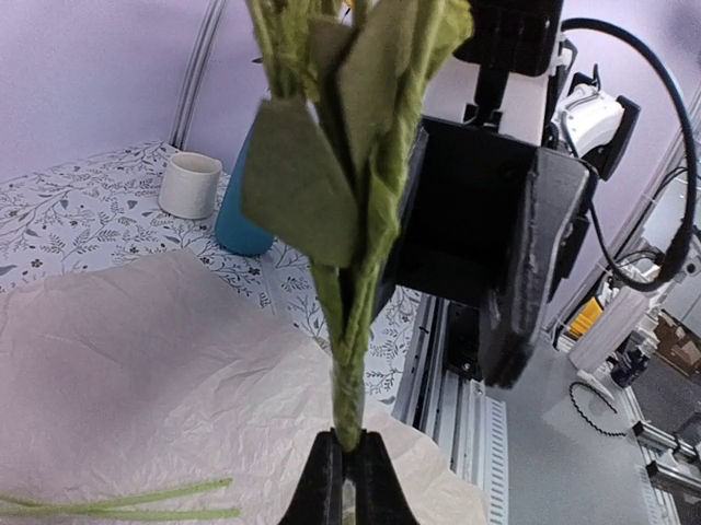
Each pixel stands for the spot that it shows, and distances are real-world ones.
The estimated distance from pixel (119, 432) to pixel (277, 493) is 14.8 cm.
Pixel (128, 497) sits 21.8 cm from the camera.
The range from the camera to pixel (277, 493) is 27.6 cm.
